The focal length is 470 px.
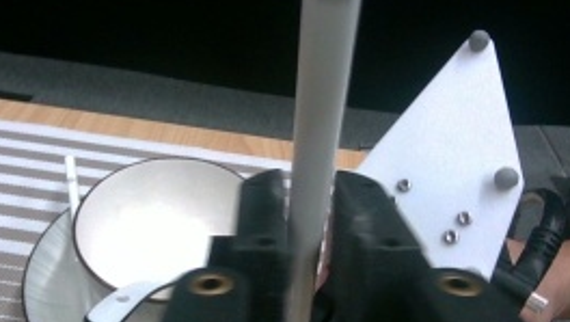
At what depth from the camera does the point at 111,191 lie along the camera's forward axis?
29.3 cm

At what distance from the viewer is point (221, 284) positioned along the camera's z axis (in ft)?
0.23

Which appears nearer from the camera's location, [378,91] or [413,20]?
[413,20]

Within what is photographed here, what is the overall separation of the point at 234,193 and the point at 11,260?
6.64 inches

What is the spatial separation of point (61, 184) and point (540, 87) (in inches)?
53.15

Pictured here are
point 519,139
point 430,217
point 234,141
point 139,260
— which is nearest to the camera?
point 430,217

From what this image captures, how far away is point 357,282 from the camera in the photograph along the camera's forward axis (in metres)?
0.08

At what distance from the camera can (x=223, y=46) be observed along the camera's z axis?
1.39 m

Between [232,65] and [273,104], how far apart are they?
0.17m

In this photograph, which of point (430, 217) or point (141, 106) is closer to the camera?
point (430, 217)

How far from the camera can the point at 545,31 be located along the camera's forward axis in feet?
4.16

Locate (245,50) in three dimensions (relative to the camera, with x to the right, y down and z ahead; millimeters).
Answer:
(-119, -319, 1395)

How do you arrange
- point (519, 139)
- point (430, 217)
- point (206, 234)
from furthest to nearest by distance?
1. point (519, 139)
2. point (206, 234)
3. point (430, 217)

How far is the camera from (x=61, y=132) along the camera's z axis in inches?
17.20

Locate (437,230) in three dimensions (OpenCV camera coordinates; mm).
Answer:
(50, 23, 155)

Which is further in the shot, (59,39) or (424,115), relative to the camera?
(59,39)

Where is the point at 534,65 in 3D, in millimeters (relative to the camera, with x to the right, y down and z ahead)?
(677, -257, 1328)

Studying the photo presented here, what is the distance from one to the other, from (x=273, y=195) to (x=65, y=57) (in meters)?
1.51

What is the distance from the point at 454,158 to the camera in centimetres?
15.4

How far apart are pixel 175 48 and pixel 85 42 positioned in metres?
0.27

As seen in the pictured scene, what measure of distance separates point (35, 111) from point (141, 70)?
3.380ft

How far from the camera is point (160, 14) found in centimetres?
133.1

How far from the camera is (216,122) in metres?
1.35
